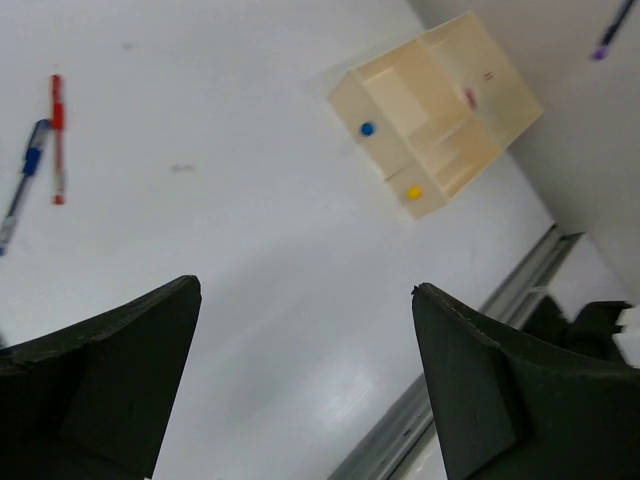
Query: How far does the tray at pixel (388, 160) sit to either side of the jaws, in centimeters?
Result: For the fingers to line up with the tray at pixel (388, 160), the hand should shift 10.1 cm to the right.
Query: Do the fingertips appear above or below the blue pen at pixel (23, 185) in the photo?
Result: The fingertips appear below the blue pen at pixel (23, 185) in the photo.
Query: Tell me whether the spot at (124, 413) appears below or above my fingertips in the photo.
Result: The spot at (124, 413) appears below the fingertips in the photo.
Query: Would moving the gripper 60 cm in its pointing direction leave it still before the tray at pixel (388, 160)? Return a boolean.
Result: False
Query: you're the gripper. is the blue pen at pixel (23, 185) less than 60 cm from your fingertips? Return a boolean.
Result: True
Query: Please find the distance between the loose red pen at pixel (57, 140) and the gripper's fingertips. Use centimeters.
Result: The separation between the fingertips and the loose red pen at pixel (57, 140) measures 39.3 cm.
